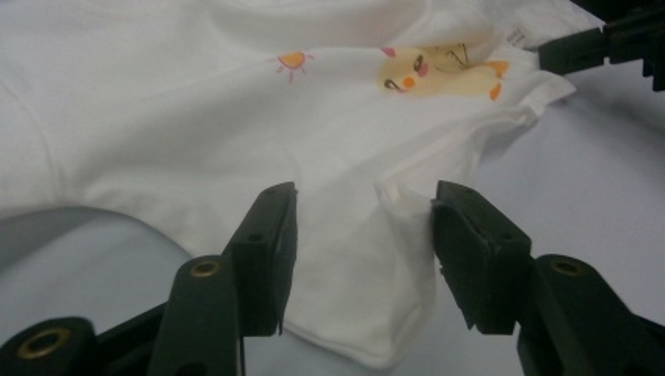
**Question:** what depth is the spot at 228,35 at
Measure in mm. Format: JSON
**Answer:** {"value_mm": 220}

**Question:** is the spot at 7,251 behind the spot at 626,104 depth-wise
Format: JSON
**Answer:** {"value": false}

**Question:** does the spot at 568,119 exceed 700 millimeters in distance from the camera
Format: JSON
**Answer:** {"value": false}

**Question:** Straight-line distance, the spot at 568,119 to the spot at 425,160 (mm)? Format: JSON
**Answer:** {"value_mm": 167}

